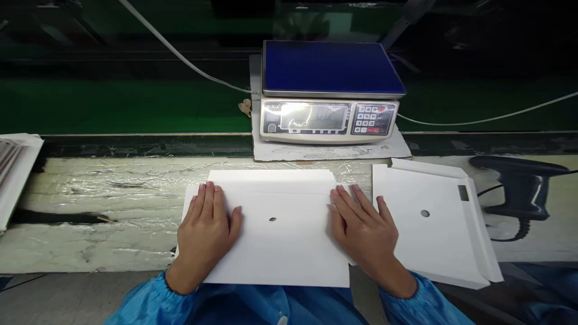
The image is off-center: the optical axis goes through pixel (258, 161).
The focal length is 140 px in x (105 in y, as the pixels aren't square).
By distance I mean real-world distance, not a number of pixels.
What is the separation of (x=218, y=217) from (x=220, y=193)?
0.196ft

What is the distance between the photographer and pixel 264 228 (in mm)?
273

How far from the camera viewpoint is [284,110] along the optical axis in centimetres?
30.1

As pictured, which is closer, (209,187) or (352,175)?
(209,187)

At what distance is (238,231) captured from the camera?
0.252 metres

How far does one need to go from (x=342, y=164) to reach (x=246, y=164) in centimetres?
24.2

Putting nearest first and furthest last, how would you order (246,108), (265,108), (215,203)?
(215,203)
(265,108)
(246,108)

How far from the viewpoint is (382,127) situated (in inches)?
12.33

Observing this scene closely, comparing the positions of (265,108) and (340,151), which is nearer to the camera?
(265,108)

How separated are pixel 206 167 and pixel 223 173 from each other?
74 millimetres

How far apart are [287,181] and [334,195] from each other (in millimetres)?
99

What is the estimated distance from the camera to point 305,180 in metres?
0.304

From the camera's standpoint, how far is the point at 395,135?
38.1cm

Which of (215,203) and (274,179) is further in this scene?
(274,179)

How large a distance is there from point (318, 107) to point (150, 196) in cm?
46.2

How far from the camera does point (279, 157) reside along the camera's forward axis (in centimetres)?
34.8

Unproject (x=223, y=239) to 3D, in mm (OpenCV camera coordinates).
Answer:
(-57, 167, 227)

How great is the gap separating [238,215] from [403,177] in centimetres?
41.1

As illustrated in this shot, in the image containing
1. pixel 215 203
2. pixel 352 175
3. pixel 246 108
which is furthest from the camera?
pixel 246 108

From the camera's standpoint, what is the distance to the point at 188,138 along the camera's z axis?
14.99 inches

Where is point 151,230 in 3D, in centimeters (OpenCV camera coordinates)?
(-23.2, 20.2, 30.6)

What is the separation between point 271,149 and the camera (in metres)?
0.354

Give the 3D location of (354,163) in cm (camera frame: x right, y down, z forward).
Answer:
(24.3, 1.0, 35.9)
